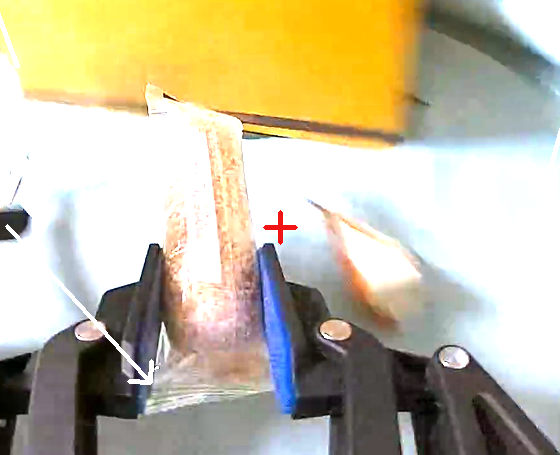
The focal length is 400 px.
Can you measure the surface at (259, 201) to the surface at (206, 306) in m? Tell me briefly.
Close to 0.129 meters.
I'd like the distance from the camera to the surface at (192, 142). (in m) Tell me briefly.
Close to 0.143 meters.
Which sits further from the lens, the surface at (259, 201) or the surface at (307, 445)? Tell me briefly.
It would be the surface at (259, 201).
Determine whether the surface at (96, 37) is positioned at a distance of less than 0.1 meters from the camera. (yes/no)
no
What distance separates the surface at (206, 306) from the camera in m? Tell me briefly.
Roughly 0.110 meters from the viewpoint.
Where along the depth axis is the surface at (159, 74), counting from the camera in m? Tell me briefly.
0.229 meters from the camera.
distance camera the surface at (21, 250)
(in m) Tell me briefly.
0.224 meters, roughly.
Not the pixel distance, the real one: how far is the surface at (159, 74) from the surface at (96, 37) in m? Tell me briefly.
Close to 0.051 meters.
